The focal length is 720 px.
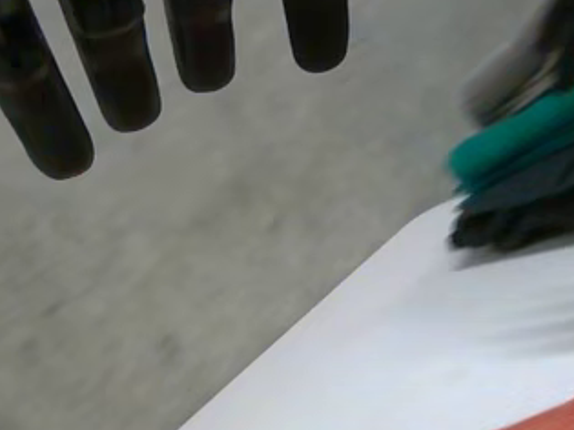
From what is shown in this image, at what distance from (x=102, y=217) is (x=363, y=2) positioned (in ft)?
1.74

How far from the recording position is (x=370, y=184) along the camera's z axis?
0.97m

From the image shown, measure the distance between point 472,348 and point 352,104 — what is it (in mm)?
560

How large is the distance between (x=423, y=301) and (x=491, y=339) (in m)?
0.16

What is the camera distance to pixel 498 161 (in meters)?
0.64

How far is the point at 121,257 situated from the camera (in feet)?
2.39

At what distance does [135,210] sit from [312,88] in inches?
12.44

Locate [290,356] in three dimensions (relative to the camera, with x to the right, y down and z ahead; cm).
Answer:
(0.4, 14.4, 72.0)

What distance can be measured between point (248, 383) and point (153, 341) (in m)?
0.10

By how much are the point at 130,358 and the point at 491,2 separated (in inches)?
35.65

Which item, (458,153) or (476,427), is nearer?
(476,427)

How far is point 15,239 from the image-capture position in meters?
0.67

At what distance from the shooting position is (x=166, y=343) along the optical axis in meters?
0.73

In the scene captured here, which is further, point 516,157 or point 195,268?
point 195,268

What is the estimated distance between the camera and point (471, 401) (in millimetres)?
416

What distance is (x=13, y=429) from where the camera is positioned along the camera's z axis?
0.62 metres

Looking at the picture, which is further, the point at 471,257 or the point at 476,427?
the point at 471,257

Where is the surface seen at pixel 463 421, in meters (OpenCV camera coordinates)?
(0.103, 0.120, 0.400)

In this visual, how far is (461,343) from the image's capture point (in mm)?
504

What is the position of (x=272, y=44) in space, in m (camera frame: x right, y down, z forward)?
(-0.016, -0.209, 0.925)

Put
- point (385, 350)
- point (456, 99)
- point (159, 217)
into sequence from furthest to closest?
1. point (456, 99)
2. point (159, 217)
3. point (385, 350)

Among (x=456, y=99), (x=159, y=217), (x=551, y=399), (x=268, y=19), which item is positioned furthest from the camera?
(x=456, y=99)

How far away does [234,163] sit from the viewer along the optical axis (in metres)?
0.84
